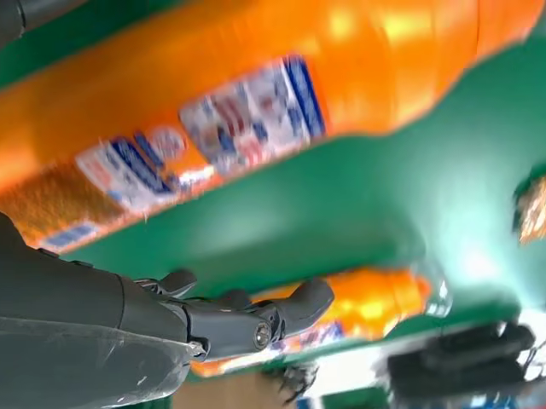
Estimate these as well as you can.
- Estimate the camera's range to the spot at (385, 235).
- 14.8in
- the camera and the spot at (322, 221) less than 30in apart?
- yes
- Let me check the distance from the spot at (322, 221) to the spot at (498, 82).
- 6.5in
